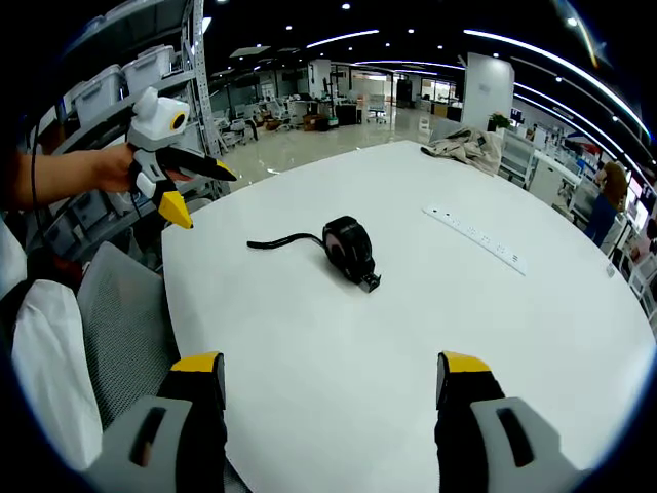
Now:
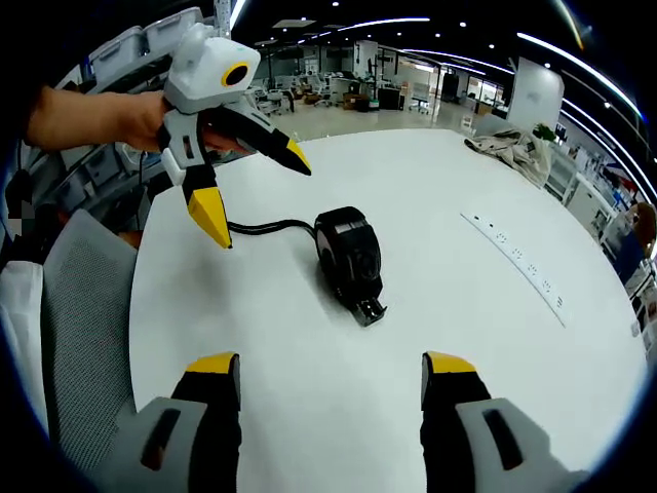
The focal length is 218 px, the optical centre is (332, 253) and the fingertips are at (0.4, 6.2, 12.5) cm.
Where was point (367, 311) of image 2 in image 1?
[368, 281]
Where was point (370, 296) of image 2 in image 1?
[368, 272]
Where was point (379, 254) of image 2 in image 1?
[369, 243]
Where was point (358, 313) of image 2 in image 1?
[363, 284]
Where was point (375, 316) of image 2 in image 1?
[374, 283]
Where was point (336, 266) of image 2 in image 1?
[345, 256]
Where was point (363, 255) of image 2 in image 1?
[361, 243]
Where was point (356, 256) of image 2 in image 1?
[357, 245]
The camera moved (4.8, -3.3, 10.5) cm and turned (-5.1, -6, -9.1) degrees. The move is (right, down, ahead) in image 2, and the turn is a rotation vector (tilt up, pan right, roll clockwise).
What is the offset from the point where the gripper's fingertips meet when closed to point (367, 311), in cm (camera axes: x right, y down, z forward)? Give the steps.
Match in image 1: (368, 281)
Lens distortion: small
Without the rotation = (368, 281) rotated by (5.1, 6, 9.1) degrees = (388, 269)
Disparity in y = 269 - 311 = -42 px
Pixels from centre = 269 - 253 = 16 px
Depth = (focal length * move down - pixels from centre * move ahead) / disparity = (218 * (-3.3) - 16 * 10.5) / (-42) = (-719.4 - 168) / (-42) = -887.4 / (-42) = 21.1 cm
Right of the camera ~ 3.6 cm
Down from the camera ~ 5.7 cm
From the fingertips = (right, down, depth) - fingertips = (3.6, 5.7, 21.1) - (0.4, 6.2, 12.5) = (3.2, -0.5, 8.6) cm
Between the fingers? no
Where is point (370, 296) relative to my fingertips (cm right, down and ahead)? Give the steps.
Match in image 1: (368, 272)
Lens distortion: small
Without the rotation = (368, 272) rotated by (5.1, 6, 9.1) degrees = (390, 260)
Disparity in y = 260 - 296 = -36 px
Pixels from centre = 260 - 253 = 7 px
Depth = (focal length * move down - pixels from centre * move ahead) / disparity = (218 * (-3.3) - 7 * 10.5) / (-36) = (-719.4 - 73.5) / (-36) = -792.9 / (-36) = 22.0 cm
Right of the camera = (x - centre x) * depth / focal length = (370 - 332) * 22.0 / 218 = 3.8 cm
Down from the camera = (y - centre y) * depth / focal length = (296 - 253) * 22.0 / 218 = 4.3 cm
From the fingertips = (right, down, depth) - fingertips = (3.8, 4.3, 22.0) - (0.4, 6.2, 12.5) = (3.4, -1.9, 9.5) cm
Between the fingers? no
